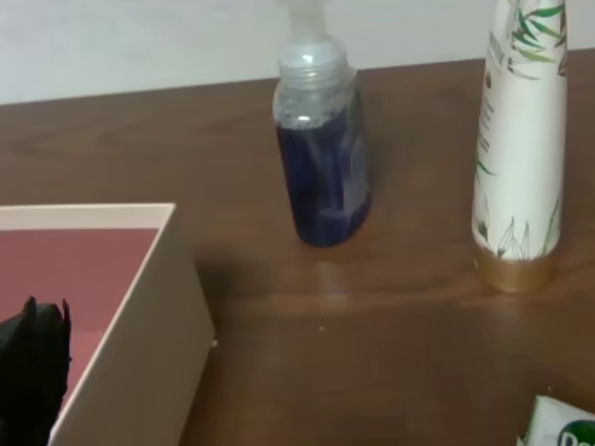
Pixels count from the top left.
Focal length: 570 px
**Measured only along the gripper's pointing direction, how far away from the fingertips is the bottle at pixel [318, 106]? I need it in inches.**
Close to 9 inches.

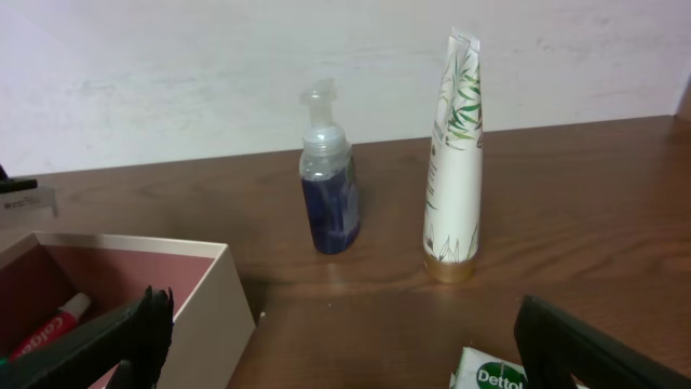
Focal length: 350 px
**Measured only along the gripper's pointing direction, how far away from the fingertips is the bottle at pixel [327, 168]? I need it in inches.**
Close to 9 inches.

